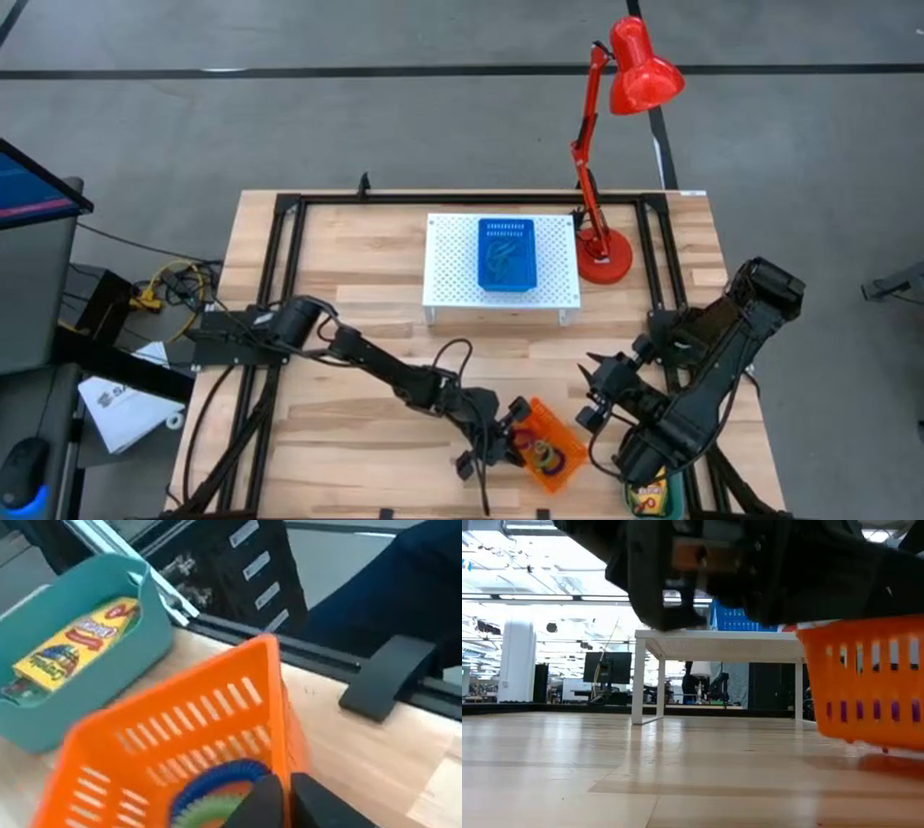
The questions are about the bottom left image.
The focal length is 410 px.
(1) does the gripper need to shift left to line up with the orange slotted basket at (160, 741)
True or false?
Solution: True.
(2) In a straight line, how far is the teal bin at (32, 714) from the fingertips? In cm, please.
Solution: Something like 21.0 cm.
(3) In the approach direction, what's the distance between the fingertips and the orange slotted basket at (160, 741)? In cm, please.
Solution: Something like 6.7 cm.
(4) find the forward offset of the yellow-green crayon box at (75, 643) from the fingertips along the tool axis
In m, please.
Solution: Roughly 0.205 m ahead of the tips.
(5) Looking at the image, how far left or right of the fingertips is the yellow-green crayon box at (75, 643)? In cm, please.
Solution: 13.8 cm to the left, roughly.
